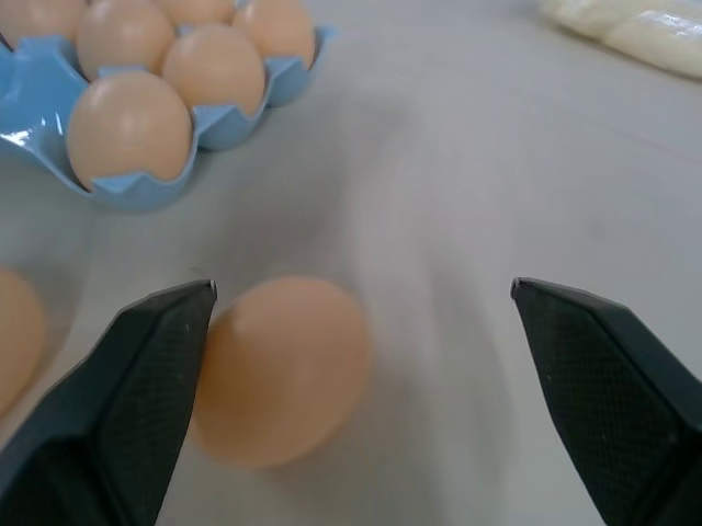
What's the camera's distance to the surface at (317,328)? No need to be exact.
10cm
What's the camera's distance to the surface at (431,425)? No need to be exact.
12cm
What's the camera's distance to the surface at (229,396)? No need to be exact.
9cm
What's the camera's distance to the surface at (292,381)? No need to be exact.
9cm
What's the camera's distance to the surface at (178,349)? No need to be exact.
8cm
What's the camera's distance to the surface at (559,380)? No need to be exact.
8cm
